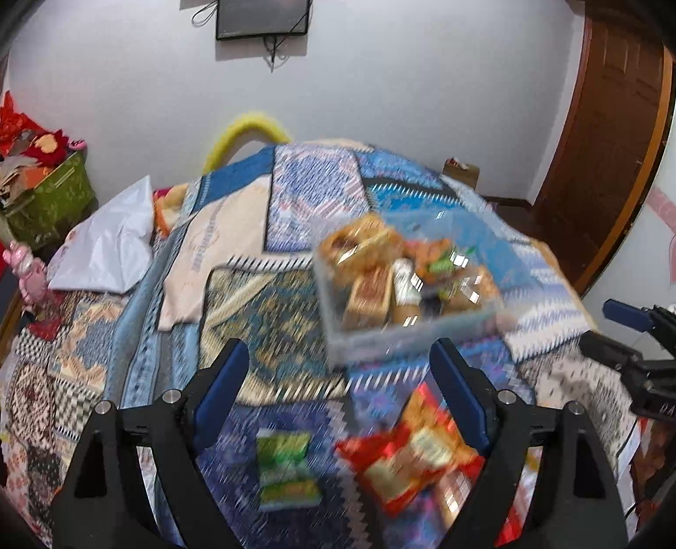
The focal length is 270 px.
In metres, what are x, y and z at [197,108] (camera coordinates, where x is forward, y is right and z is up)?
(0.958, -0.659, 0.772)

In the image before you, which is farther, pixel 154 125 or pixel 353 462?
pixel 154 125

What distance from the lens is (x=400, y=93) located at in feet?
3.672

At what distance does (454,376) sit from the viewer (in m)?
0.084

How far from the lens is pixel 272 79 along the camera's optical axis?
96.1 centimetres

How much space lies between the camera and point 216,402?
7.3cm

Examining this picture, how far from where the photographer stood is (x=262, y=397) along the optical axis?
243 mm

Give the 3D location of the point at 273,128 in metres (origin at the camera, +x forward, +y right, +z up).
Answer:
(1.125, -0.307, 0.693)

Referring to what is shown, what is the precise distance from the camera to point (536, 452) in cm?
15.9

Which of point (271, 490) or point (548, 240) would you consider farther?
point (548, 240)

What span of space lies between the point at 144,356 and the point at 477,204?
0.679 meters

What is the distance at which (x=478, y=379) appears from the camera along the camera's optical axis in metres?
0.079

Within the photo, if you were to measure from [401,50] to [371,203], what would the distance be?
1.113m

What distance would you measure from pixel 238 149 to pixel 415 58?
100.5cm

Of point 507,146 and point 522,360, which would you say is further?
point 507,146

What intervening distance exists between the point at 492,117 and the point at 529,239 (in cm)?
133.5

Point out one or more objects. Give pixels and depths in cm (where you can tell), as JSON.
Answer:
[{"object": "white bag", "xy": [107, 249]}, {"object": "wooden door", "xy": [602, 162]}, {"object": "red snack packet", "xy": [410, 459], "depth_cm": 15.8}, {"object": "clear plastic box", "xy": [383, 341]}, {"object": "green packet", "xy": [283, 468], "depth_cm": 17.1}]

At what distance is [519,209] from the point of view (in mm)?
1829
